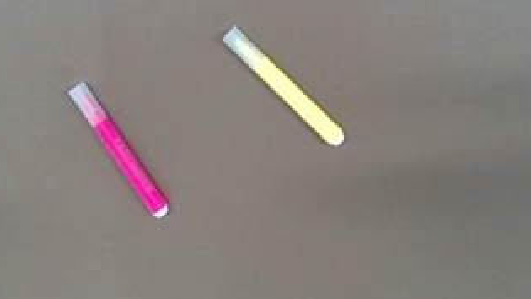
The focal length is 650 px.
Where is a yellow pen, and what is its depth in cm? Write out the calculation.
Pixel: (282, 88)
Edge pixels: (227, 31), (341, 142)
Size in the image = √((341 - 227)² + (142 - 31)²) = 159 px
Real size ≈ 13.4 cm
Depth = focal length · real size / size in the image = 650 · 13.4 / 159 = 54.8 cm
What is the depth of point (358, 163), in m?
0.563
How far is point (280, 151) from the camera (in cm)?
56.0
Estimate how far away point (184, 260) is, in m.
0.581
